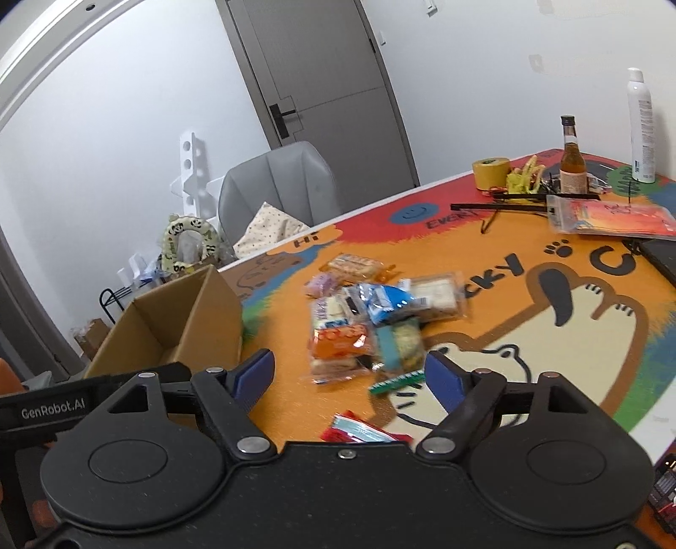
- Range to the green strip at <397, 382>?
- ~26.1 cm
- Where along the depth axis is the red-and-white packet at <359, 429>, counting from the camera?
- ~22.0 cm
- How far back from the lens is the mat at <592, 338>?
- ~22.1 cm
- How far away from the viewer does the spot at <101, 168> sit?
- ~159.5 cm
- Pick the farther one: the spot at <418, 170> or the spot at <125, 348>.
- The spot at <418, 170>
